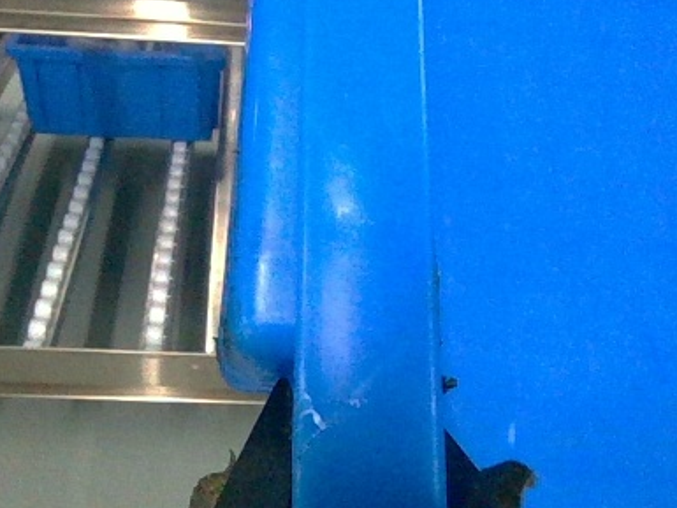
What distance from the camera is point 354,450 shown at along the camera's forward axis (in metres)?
0.069

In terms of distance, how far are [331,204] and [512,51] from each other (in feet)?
0.715

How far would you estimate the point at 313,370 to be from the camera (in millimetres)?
72

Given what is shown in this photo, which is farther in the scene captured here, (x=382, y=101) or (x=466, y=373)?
(x=466, y=373)

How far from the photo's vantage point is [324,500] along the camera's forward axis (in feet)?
0.221

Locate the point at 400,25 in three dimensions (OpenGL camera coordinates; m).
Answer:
(0.007, 0.027, -0.083)

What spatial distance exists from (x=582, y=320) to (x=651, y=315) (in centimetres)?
2.5

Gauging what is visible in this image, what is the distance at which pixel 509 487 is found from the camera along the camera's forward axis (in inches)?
2.84

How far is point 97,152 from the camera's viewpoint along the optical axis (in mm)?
1263

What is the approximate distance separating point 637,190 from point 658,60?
5.6 centimetres

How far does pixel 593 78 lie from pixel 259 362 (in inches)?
9.31

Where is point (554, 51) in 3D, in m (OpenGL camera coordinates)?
(0.081, 0.077, -0.275)

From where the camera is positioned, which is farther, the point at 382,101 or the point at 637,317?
the point at 637,317

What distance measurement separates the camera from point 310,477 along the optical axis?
0.068m

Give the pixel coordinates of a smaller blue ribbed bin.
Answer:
(122, 85)

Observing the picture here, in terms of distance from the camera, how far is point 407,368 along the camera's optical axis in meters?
0.073

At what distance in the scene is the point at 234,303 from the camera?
76 millimetres
